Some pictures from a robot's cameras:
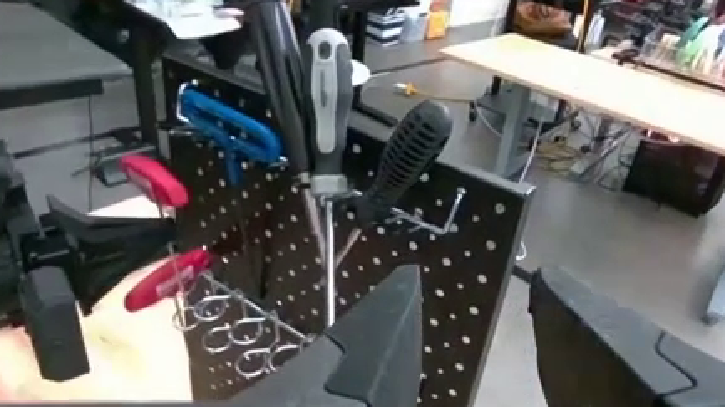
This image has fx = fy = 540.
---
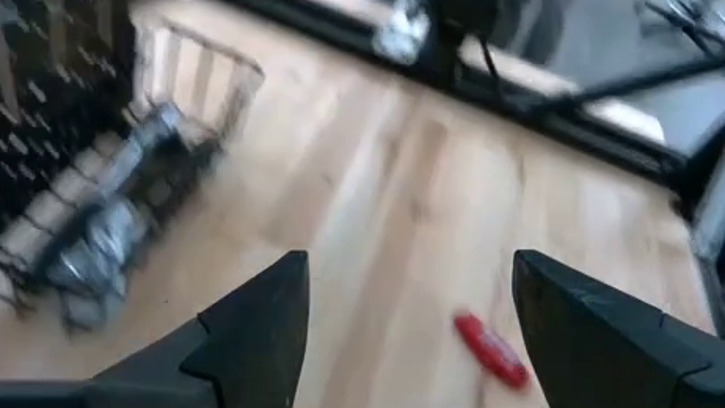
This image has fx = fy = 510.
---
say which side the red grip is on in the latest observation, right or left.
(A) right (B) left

A

